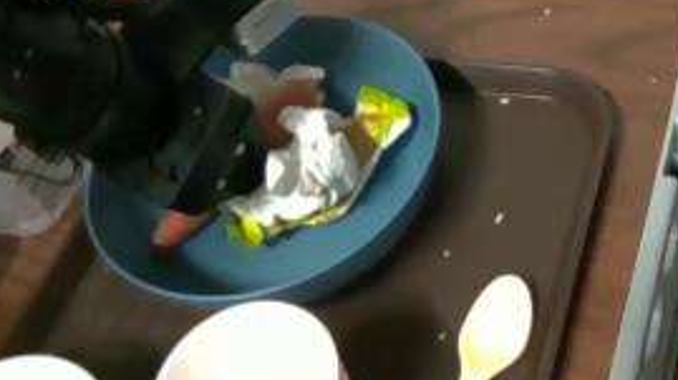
Please tell me whether pixel (162, 13) or pixel (369, 124) is farther from the camera.
Pixel (369, 124)
how far away is pixel (132, 167) from the camera in this shot
Answer in centimeters. Round it.
41 centimetres
what is distance between pixel (162, 13) and pixel (104, 313)
Answer in centimeters. Round it.
18 centimetres
What is the depth value of pixel (417, 195) in centimeters? Round it.
42 centimetres
Estimate the distance between the camera and pixel (51, 333). Answer in centimeters. Round it.
49 centimetres
Along the viewing direction, how far away is pixel (104, 313) in centimeters? Round it.
49 centimetres
